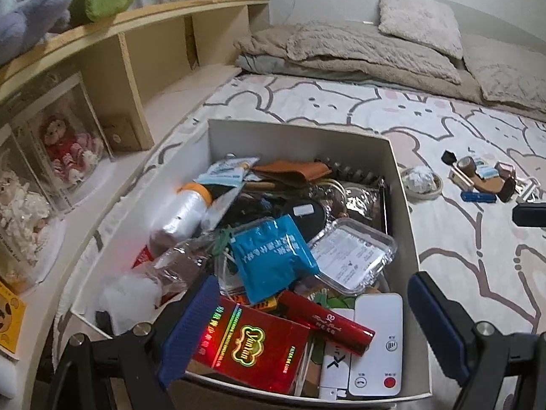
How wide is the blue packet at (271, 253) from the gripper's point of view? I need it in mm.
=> 66mm
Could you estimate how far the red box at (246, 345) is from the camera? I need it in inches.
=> 6.2in
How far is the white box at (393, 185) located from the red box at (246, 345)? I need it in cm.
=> 22.4cm
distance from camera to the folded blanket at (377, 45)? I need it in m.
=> 0.809m
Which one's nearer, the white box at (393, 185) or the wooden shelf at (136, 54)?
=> The white box
